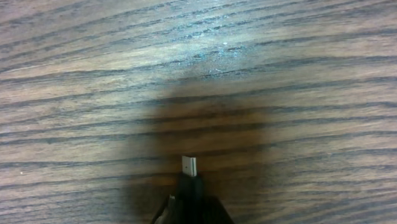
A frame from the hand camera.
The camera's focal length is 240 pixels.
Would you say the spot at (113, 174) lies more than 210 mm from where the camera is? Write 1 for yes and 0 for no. 0
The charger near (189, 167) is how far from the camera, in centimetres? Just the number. 9.5
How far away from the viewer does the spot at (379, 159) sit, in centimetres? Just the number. 9.4
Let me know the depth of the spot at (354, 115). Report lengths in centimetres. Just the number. 9.3
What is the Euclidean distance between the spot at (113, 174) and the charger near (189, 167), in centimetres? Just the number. 3.1
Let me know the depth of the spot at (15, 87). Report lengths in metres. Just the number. 0.097
